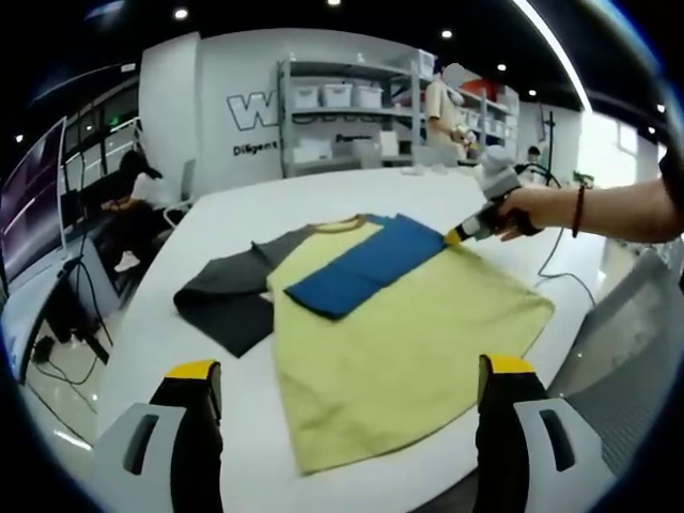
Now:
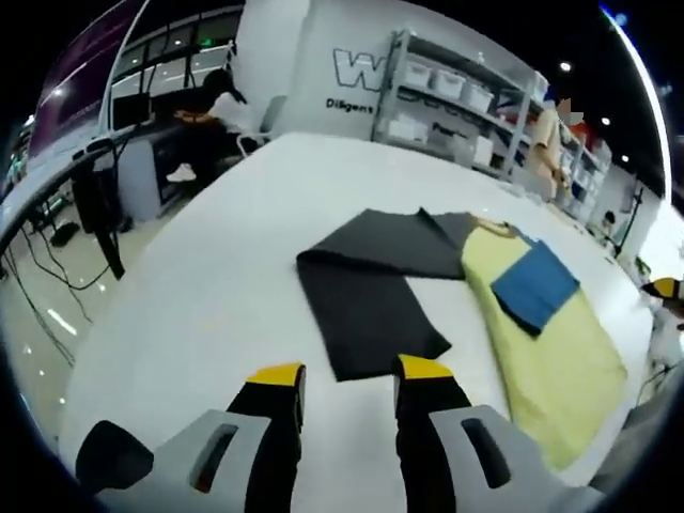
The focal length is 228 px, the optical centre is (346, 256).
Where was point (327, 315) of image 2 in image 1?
[229, 322]
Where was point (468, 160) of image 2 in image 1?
[375, 158]
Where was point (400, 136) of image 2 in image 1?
[305, 161]
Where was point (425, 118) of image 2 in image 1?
[326, 133]
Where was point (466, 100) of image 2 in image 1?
[358, 104]
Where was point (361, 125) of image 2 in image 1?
[270, 162]
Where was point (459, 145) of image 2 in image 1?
[362, 149]
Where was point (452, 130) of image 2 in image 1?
[354, 136]
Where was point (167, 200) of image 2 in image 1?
[122, 290]
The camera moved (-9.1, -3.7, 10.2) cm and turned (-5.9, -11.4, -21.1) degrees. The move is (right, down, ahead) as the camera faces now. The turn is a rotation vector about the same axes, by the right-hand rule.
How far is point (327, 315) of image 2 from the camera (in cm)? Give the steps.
Match in image 1: (229, 322)
Lens distortion: too large to triangulate
Estimated depth ~ 16.6 cm
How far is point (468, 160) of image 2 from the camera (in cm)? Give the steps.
Match in image 1: (375, 158)
Lens distortion: too large to triangulate
Estimated depth ~ 184.5 cm
